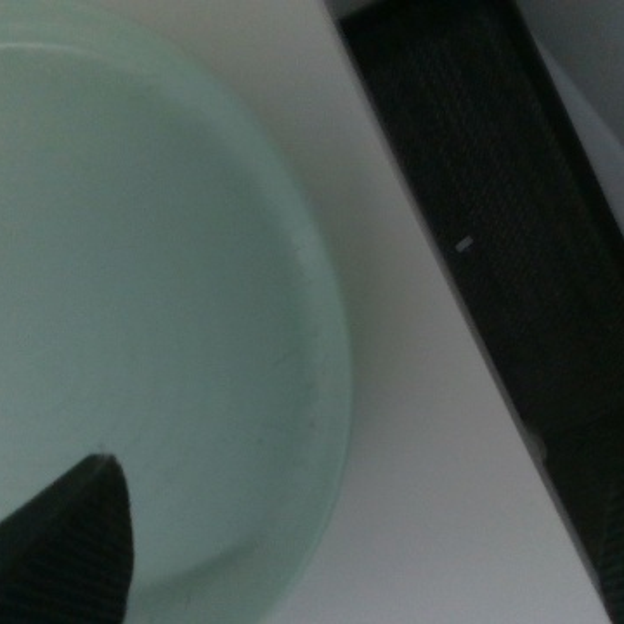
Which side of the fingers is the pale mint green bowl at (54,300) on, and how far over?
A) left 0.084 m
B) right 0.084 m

A)

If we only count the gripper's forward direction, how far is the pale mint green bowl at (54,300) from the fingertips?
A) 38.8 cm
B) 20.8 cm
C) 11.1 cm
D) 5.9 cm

C)

